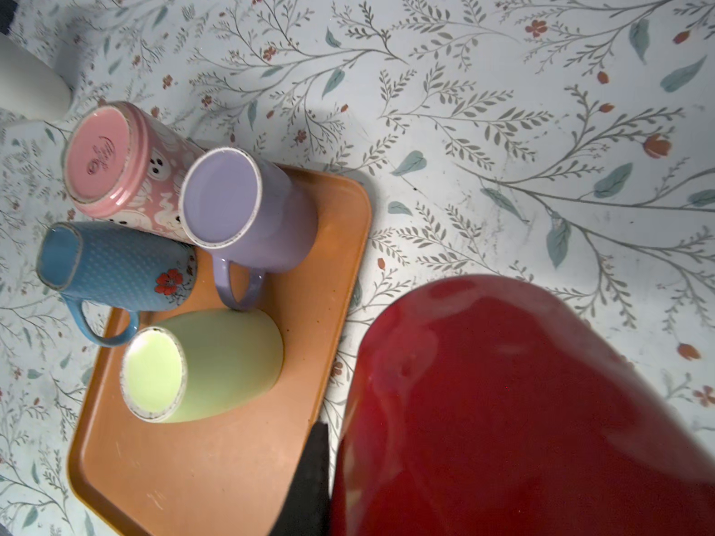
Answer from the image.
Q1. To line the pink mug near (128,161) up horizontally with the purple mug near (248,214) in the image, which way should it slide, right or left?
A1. right

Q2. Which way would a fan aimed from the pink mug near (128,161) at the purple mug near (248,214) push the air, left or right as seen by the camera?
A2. right

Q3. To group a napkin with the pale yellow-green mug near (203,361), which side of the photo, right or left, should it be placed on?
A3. left

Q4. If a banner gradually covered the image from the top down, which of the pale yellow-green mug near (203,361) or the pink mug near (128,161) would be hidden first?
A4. the pink mug

